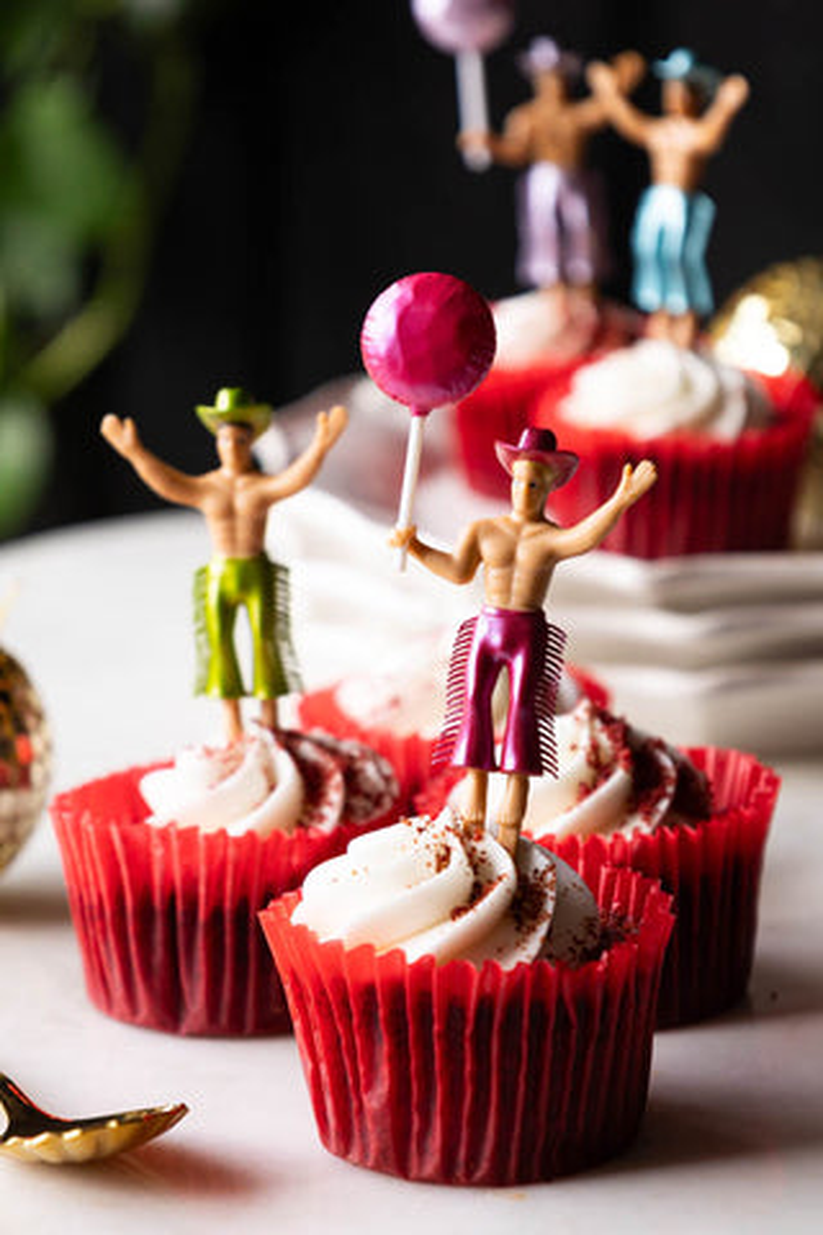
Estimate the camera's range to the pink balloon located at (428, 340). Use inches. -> 19.4
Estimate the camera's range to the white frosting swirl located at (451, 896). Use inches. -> 19.7
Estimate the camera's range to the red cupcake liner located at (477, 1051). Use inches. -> 19.4
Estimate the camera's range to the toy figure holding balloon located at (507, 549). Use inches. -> 19.8
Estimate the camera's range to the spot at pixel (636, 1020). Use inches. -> 19.9
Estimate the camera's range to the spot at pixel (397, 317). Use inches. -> 19.5
